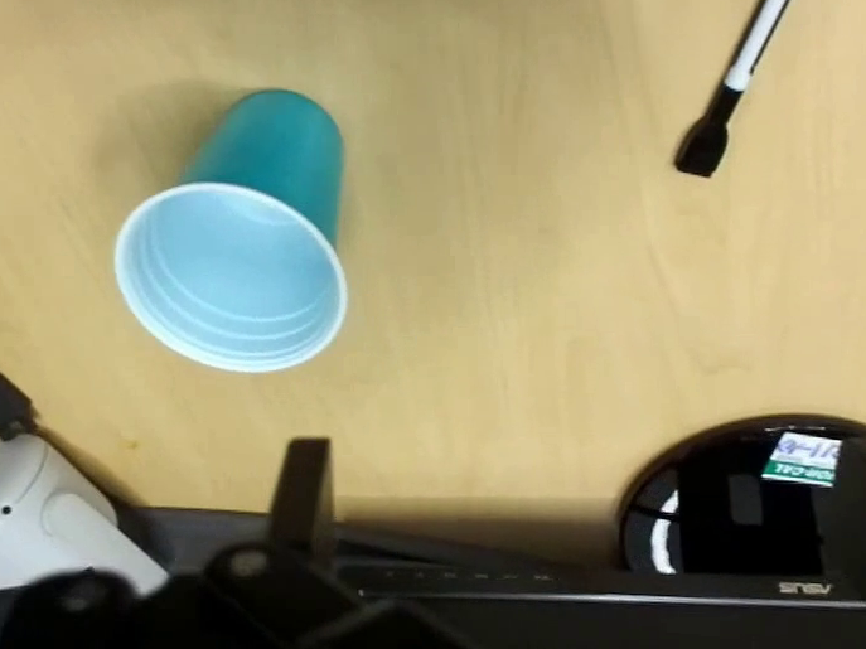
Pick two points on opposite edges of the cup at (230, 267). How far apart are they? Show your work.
Real span ~ 11.8 cm
Edge pixels: (226, 113), (233, 370)
Span in pixels = sqrt((233 - 226)**2 + (370 - 113)**2) = 257 px
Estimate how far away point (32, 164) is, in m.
0.496
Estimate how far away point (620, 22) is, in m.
0.412
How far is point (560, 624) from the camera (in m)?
0.554
